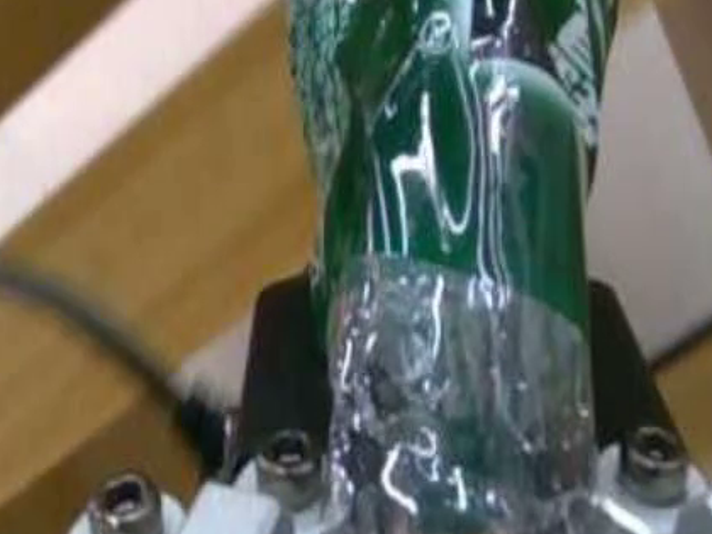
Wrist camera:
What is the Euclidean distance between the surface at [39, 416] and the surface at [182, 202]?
About 0.123 meters.

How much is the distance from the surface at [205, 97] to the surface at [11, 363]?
About 0.153 meters.

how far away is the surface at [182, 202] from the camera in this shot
About 0.389 meters.

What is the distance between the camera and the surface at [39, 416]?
About 0.427 meters.

